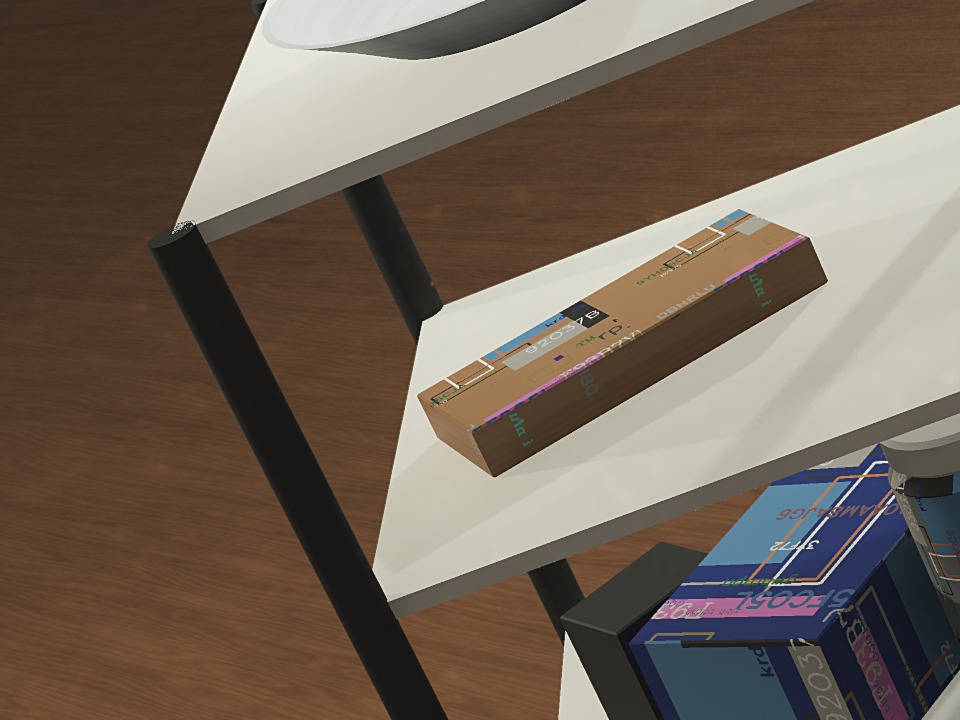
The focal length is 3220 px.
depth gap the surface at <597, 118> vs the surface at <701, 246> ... 1.82 m.
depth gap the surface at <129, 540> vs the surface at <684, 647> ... 1.40 m.
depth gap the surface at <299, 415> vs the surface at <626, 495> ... 1.58 m.
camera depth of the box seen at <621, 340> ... 1.18 m.
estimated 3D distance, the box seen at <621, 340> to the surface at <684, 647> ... 0.12 m.
